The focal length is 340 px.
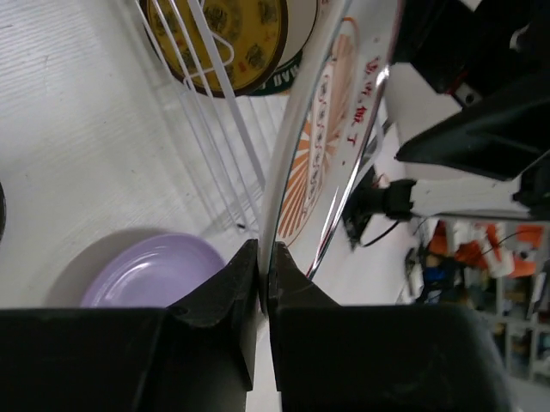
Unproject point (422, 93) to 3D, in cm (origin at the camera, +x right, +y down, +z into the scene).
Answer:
(36.9, -29.8, 85.1)

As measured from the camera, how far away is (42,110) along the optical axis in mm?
279

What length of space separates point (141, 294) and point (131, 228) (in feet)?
0.238

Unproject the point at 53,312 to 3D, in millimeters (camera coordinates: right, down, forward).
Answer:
(-23, 10, 34)

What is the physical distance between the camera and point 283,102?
0.534m

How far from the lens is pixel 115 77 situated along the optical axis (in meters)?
0.325

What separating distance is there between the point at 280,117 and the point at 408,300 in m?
0.888

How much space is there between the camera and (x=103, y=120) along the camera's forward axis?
1.044ft

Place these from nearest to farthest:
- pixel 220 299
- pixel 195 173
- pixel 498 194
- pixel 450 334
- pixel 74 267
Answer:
pixel 450 334
pixel 220 299
pixel 74 267
pixel 195 173
pixel 498 194

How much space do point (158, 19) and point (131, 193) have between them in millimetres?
176

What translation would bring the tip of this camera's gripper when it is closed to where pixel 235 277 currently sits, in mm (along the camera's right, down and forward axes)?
(-6, 4, -50)

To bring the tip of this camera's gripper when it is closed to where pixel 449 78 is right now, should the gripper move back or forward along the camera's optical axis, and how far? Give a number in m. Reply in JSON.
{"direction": "forward", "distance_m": 0.077}

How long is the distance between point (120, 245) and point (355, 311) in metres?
0.350

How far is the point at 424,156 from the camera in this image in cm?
17.3

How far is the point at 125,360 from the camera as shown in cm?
3.1

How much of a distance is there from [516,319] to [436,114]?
3841mm

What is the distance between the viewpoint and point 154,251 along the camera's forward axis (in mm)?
363

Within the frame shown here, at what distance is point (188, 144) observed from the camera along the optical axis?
0.398 meters

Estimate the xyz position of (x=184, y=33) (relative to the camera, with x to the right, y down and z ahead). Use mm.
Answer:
(-90, -172, 324)

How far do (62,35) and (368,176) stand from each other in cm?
65.0

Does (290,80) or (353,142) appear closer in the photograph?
(353,142)

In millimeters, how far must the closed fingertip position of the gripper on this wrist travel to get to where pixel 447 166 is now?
113

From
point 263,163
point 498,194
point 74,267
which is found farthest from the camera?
point 498,194

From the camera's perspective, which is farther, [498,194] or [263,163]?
[498,194]

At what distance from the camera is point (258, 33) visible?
12.46 inches

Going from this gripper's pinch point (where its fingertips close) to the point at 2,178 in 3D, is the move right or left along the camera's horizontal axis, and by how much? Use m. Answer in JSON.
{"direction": "left", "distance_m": 0.210}

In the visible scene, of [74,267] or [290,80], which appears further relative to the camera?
[290,80]
